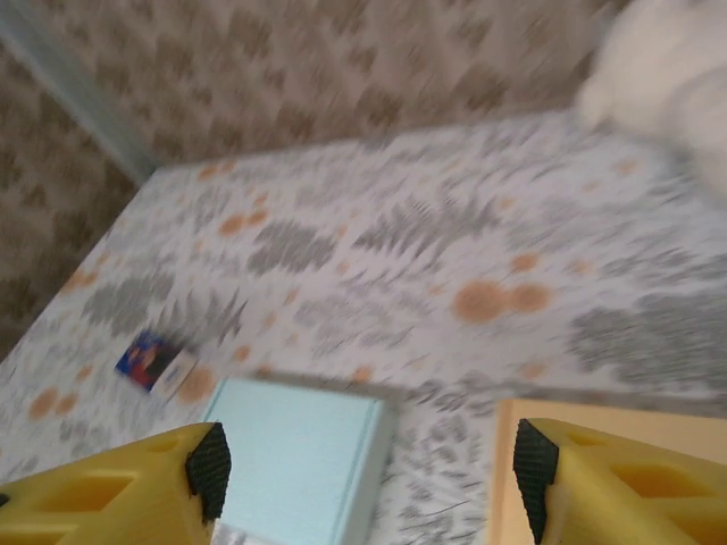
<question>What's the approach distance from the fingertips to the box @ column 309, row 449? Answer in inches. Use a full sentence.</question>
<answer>The axial distance from the jaws to the box @ column 309, row 449 is 6 in.</answer>
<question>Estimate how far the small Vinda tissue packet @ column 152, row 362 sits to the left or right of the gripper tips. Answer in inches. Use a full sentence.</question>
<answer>With respect to the gripper tips, the lateral displacement of the small Vinda tissue packet @ column 152, row 362 is 8 in to the left.</answer>
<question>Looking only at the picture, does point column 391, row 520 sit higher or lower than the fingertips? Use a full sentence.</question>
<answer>In the picture, point column 391, row 520 appears lower than the fingertips.</answer>
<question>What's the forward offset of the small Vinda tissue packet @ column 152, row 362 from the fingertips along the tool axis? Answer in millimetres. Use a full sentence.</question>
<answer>Looking down the gripper's axis, the fingertips are behind the small Vinda tissue packet @ column 152, row 362 by 297 mm.</answer>
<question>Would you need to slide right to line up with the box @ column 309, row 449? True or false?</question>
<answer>false</answer>
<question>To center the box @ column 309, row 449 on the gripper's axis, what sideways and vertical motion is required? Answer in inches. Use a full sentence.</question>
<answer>To center the box @ column 309, row 449 on the tool axis, the gripper moves 2 in to the left and 7 in down.</answer>
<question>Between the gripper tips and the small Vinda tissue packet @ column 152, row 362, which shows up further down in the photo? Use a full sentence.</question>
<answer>In the photo, the gripper tips appear further down.</answer>
